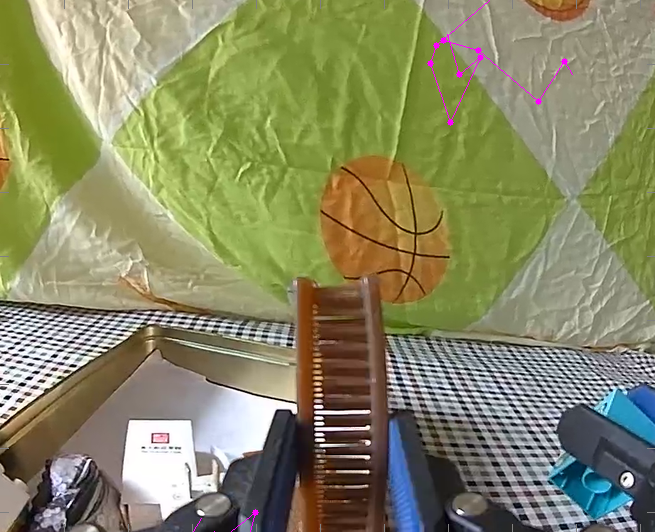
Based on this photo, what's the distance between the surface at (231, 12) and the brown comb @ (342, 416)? 42.6cm
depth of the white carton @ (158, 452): 20.7cm
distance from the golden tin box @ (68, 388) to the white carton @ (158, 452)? 7.7cm
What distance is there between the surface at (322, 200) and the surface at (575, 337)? 39.8cm
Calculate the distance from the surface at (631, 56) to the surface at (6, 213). 83.5cm
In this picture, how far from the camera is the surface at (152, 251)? 45.9cm
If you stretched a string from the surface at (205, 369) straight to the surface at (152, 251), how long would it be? 18.6cm
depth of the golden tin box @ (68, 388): 22.8cm
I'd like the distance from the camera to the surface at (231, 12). 38.8cm
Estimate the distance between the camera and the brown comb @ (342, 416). 11.0cm
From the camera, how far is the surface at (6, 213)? 40.2cm
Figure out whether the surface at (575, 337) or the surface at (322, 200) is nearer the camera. the surface at (322, 200)
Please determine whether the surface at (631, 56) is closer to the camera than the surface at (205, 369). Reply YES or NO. NO
